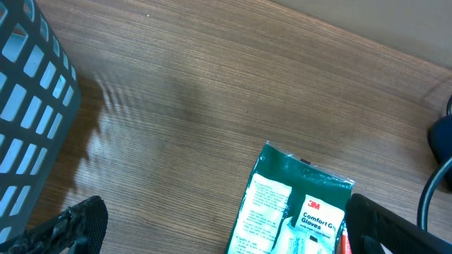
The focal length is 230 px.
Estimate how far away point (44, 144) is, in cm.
22.0
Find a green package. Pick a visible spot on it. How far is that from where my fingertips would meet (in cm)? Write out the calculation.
Where the fingertips would meet: at (224, 208), depth ~ 9.5 cm
Green package: at (289, 221), depth ~ 28.1 cm
Forward = object depth - fingertip depth = 28.1 - 9.5 = 18.6 cm
Right of the fingertips ~ 7.9 cm
Down from the fingertips ~ 8.1 cm
Straight-line distance = sqrt(forward**2 + right**2 + down**2) = sqrt(18.6**2 + 7.9**2 + 8.1**2) = 21.8 cm
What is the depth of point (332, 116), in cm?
35.1
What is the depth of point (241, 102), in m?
0.332
